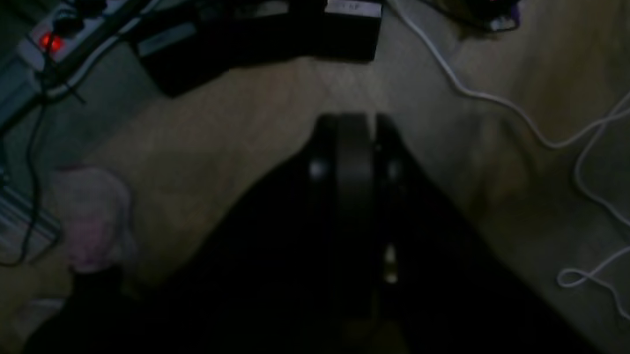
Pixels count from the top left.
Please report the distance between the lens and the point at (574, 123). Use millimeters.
674 millimeters or so.
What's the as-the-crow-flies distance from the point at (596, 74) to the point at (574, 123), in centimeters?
approx 7.5 centimeters
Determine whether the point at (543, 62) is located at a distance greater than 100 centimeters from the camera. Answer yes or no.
no
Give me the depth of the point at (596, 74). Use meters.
Roughly 0.646 meters.
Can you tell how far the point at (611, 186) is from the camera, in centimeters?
Maybe 72.3 centimeters.
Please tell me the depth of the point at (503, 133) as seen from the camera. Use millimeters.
Around 676 millimeters.
